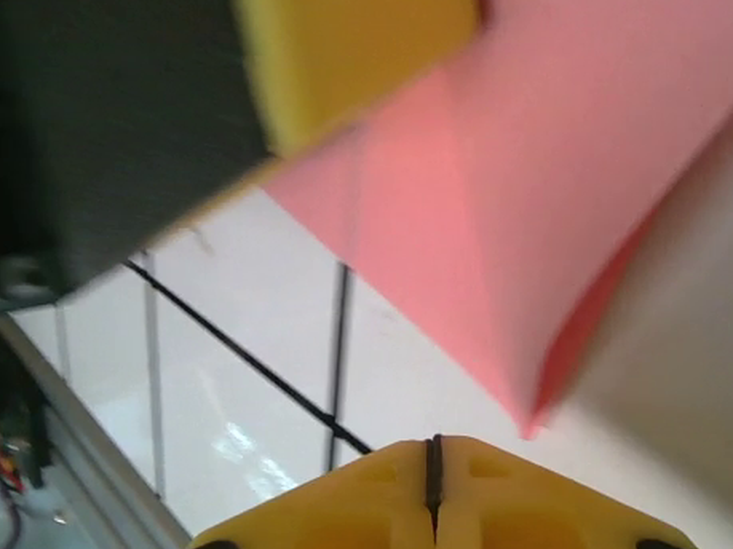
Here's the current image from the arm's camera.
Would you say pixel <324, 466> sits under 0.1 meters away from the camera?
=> no
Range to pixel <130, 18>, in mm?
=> 78 millimeters
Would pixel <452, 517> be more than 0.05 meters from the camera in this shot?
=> yes
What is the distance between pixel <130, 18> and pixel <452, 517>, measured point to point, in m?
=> 0.070 meters
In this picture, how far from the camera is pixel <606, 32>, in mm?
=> 85 millimeters
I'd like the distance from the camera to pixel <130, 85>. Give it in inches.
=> 3.2 inches
